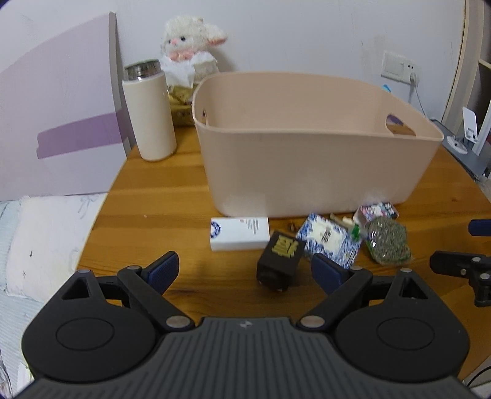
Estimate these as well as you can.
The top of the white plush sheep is 20.9 cm above the tabletop.
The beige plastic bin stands 11.8 cm high.
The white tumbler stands 14.8 cm high.
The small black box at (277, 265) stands 3.2 cm high.
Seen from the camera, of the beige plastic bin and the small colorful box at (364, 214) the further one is the small colorful box.
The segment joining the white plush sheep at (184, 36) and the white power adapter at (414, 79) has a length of 71.0 cm.
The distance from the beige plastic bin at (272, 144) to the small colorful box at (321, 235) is 10.2 cm.
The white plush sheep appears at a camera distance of 39.8 cm.
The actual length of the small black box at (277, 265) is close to 4.9 cm.
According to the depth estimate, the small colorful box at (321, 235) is 21.4 cm from the camera.
